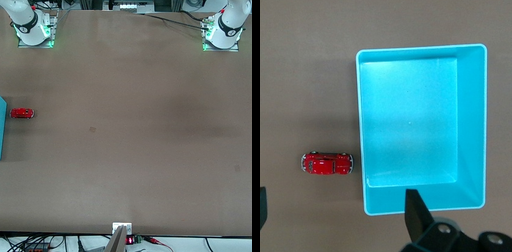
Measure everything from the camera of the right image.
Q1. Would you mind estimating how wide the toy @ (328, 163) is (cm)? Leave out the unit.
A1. 5

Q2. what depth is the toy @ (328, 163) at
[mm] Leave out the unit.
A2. 514

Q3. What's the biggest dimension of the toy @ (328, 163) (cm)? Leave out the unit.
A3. 12

